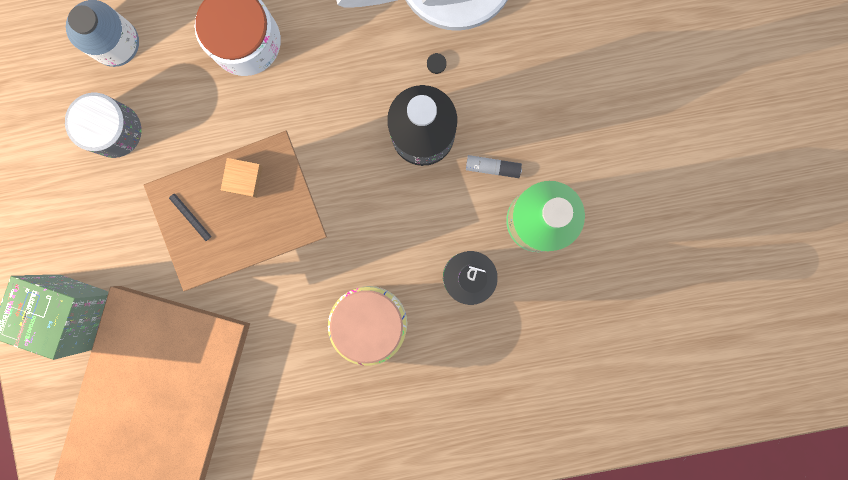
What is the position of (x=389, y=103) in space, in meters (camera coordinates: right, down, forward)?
(-0.041, -0.164, 1.911)

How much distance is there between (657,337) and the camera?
1.905 meters

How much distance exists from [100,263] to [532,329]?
523 mm

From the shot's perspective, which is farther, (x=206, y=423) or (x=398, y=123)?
(x=206, y=423)

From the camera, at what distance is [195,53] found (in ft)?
6.274

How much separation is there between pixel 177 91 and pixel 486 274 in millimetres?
481

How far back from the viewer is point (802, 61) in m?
1.910

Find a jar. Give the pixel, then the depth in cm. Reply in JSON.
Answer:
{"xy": [367, 325], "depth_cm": 179.5}

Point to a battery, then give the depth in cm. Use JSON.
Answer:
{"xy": [494, 166], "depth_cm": 189.1}

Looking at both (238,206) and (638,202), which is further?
(638,202)

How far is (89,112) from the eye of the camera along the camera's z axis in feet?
5.871

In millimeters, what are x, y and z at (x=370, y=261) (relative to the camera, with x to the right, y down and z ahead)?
(-64, 26, 1908)

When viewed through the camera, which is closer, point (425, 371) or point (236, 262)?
point (236, 262)

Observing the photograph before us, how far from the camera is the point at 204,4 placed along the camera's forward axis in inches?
69.71

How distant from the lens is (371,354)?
1.794 metres

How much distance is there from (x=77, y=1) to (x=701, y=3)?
74.8 cm

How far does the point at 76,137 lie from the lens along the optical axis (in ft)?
5.870

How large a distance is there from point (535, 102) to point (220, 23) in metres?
0.393

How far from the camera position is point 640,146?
75.15 inches
